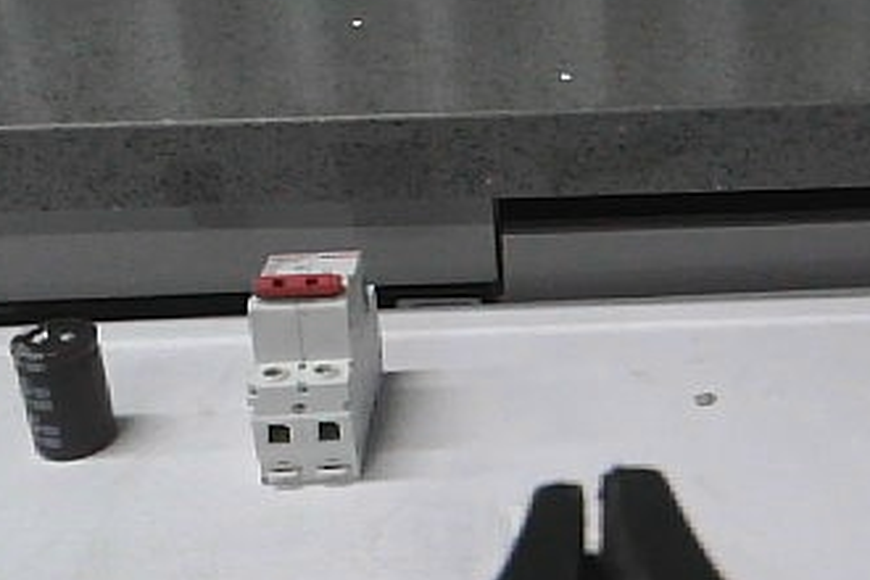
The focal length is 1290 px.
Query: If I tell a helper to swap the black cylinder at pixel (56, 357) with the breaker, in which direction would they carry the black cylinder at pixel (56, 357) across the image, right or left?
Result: right
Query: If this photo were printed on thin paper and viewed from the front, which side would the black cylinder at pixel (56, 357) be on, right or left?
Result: left
